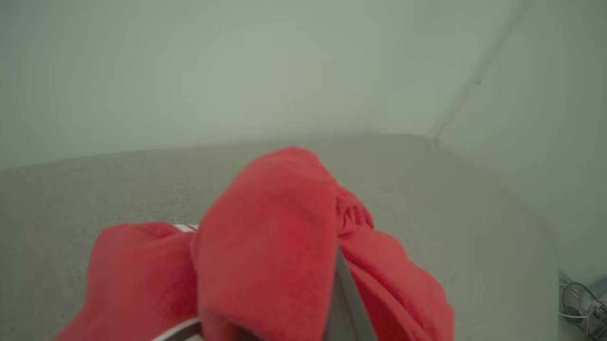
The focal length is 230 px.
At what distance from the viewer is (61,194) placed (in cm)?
17.7

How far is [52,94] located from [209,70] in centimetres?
19.5

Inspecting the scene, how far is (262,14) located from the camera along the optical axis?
0.329 metres

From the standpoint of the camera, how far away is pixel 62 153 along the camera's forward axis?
0.793ft

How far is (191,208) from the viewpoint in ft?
0.643

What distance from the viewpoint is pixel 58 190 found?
0.180 m

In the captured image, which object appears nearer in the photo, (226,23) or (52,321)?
(52,321)

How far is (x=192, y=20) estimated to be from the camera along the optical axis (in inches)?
11.48

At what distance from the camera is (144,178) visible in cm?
21.0

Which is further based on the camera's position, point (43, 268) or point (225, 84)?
point (225, 84)

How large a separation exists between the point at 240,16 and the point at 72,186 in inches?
11.35

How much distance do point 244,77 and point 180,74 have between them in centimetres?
9.7

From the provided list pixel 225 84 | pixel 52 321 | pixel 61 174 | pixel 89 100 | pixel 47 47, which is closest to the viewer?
pixel 52 321

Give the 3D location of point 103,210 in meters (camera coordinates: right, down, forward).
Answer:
(-0.153, 0.017, 0.174)

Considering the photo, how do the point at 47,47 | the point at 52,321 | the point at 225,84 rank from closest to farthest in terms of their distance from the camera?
the point at 52,321 → the point at 47,47 → the point at 225,84

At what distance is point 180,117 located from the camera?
14.64 inches

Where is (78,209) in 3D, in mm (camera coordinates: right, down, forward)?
(-170, 16, 171)

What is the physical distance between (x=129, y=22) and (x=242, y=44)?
140 millimetres

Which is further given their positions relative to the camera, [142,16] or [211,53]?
[211,53]

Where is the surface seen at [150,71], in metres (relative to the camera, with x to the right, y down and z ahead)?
(-0.205, -0.158, 0.307)

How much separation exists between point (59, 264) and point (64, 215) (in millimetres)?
44

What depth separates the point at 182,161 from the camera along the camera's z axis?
242mm

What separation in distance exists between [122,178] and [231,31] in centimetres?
25.1
